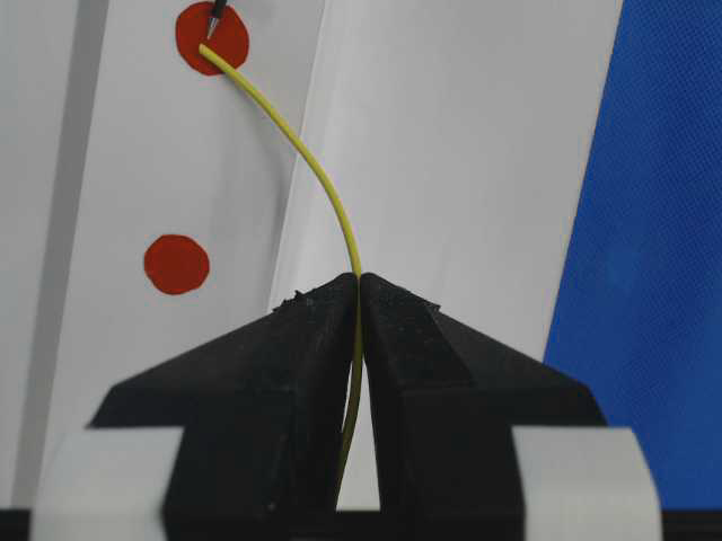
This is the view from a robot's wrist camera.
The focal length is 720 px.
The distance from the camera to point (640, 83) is 218 millimeters.
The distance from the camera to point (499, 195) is 220 millimeters.
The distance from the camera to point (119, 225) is 190 millimeters.
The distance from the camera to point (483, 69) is 214 millimeters.
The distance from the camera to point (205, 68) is 184 millimeters.
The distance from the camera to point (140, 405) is 74 millimeters.
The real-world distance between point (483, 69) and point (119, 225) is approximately 114 millimeters.
